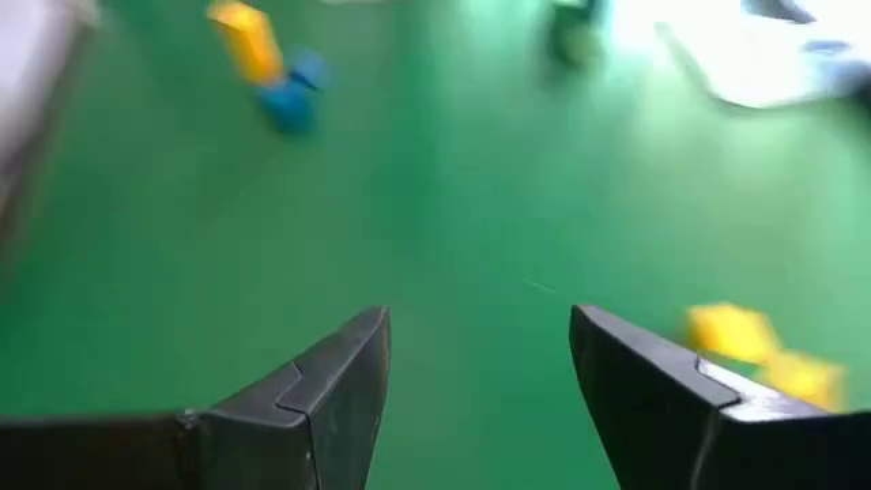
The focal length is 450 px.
From the wrist camera view, is the yellow block located at (732, 332) on the gripper's left side?

Nope.

Can you tell how far the yellow block located at (732, 332) is from the camera (cm)?

Approximately 25.8 centimetres.

To aim straight at the yellow block located at (732, 332), how far up or down in the end effector's frame should the gripper travel (cm)?

Down: 8.2 centimetres.

